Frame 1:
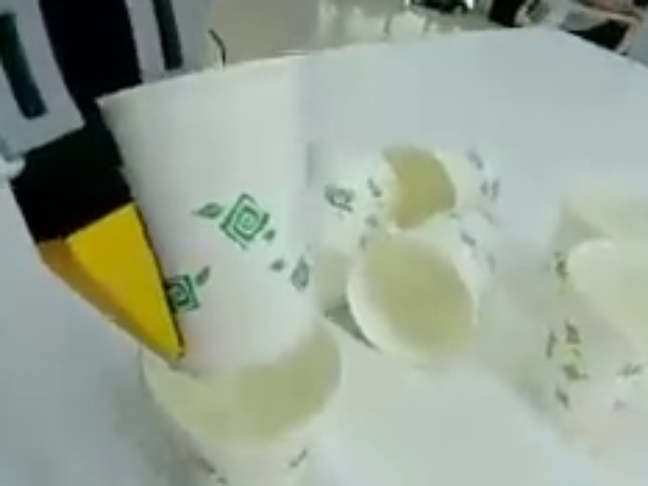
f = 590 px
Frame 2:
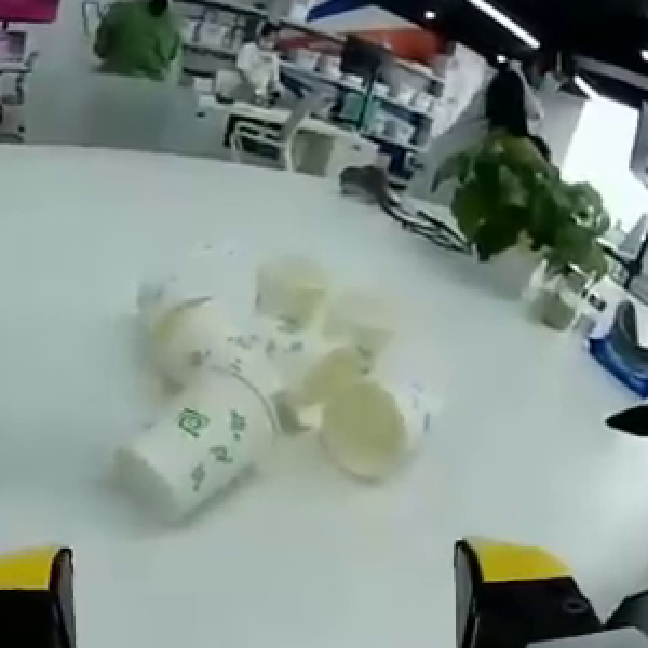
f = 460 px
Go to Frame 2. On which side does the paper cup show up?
Left
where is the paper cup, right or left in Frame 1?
Left
